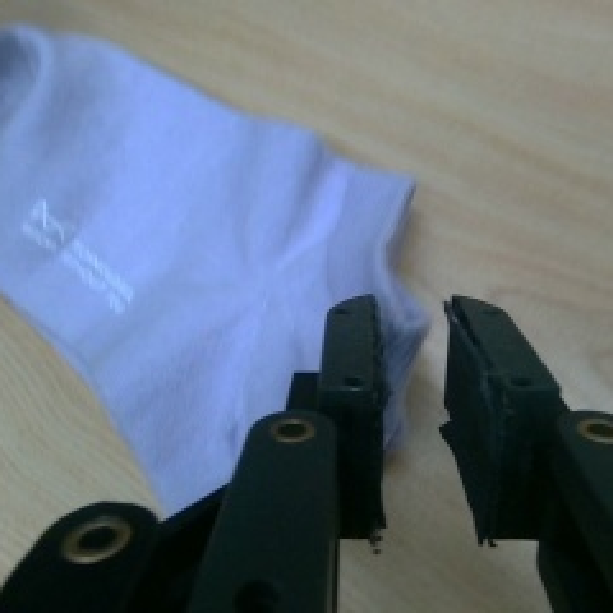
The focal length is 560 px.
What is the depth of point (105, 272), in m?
0.144
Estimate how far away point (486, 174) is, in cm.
15.4
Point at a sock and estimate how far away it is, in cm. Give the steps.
Location: (154, 269)
Opposite edges: (57, 349), (317, 138)
Size in the image = sqrt((317 - 57)^2 + (349 - 138)^2) = 335 px
True size: about 9.0 cm
Depth = focal length * true size / size in the image = 560 * 9.0 / 335 = 15.0 cm
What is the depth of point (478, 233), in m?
0.148
